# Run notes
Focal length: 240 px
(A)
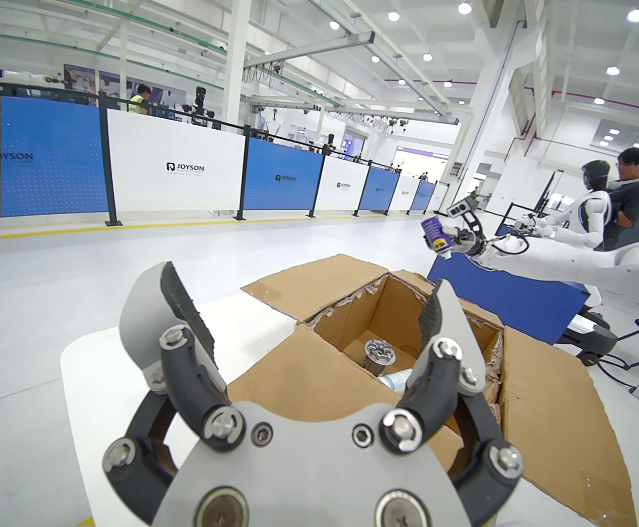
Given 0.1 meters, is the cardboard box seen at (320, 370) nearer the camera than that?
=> no
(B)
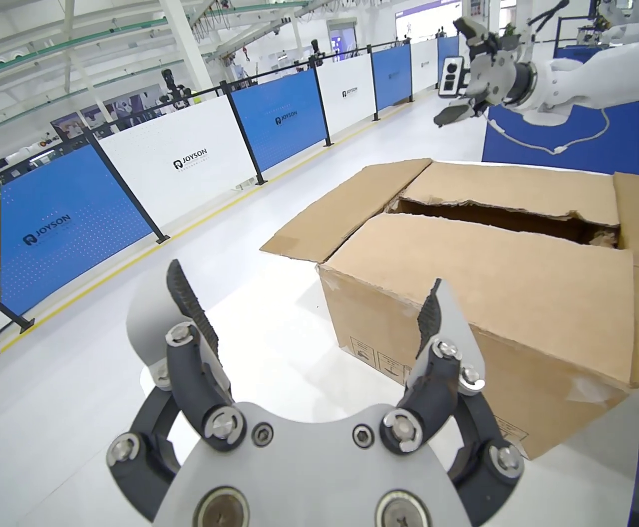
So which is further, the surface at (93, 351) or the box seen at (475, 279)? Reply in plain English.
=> Of the pair the surface at (93, 351) and the box seen at (475, 279), the one farther out is the surface at (93, 351).
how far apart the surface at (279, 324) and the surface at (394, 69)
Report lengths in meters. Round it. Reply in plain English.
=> The straight-line distance between the surface at (279, 324) and the surface at (394, 69) is 5.7 meters.
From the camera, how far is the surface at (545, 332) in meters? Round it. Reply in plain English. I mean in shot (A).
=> Measured from the camera, the surface at (545, 332) is 1.0 meters away.
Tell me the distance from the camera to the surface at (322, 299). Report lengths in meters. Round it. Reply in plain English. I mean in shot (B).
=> In camera coordinates, the surface at (322, 299) has a depth of 0.5 meters.
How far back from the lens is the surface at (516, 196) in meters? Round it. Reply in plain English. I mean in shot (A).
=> The estimated depth of the surface at (516, 196) from the camera is 8.6 meters.
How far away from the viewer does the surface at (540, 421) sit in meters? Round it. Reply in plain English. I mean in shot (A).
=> The scene depth at the surface at (540, 421) is 0.2 meters.
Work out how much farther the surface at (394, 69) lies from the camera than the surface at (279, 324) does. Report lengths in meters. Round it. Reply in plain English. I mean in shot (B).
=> With the surface at (279, 324) set to zero depth, the surface at (394, 69) sits at 3.8 meters.
